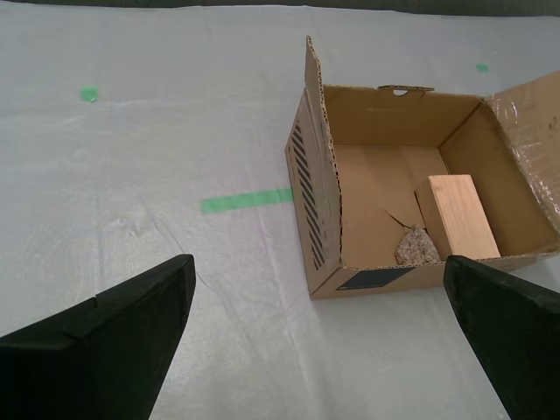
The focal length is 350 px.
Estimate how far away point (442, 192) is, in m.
0.407
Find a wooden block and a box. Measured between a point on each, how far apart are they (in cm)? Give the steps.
Wooden block: at (456, 222), depth ≈ 39.3 cm
Box: at (364, 146), depth ≈ 46.9 cm
Offset across the image ≈ 13.5 cm
Depth offset = 46.9 − 39.3 = 7.6 cm
Total distance = √(offset across the image² + depth offset²) = √(13.5² + 7.6²) = 15.5 cm
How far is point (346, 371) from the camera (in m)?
0.339
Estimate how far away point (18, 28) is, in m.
0.453
